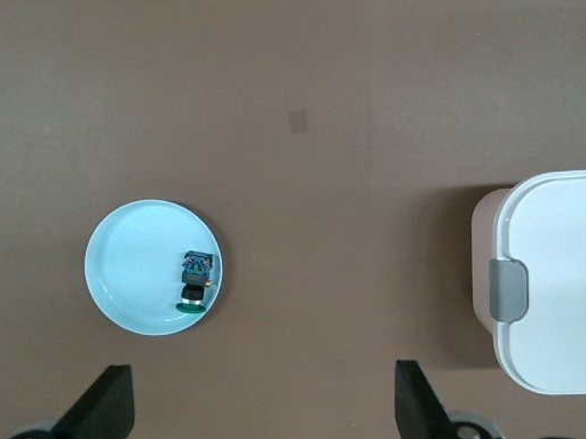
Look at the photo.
**Question:** Tell me how far it is between point (417,420) and the plate @ (131,278).
**Answer:** 55.1 centimeters

**Question:** Give the depth of the plate @ (131,278) relative to the camera.
**Answer:** 61.0 centimeters

**Question:** What's the as-the-crow-flies distance from point (297,359) to point (351,74)?
**Answer:** 39.7 centimeters

**Question:** Please report the distance between the lens and point (109,217).
**Answer:** 58.5 centimeters

**Question:** Which is at a greater distance from the camera, point (417,420) or point (297,359)?
**Answer:** Point (297,359)

**Question:** Is point (342,262) more distant from the camera than 30 centimeters?
**Answer:** Yes

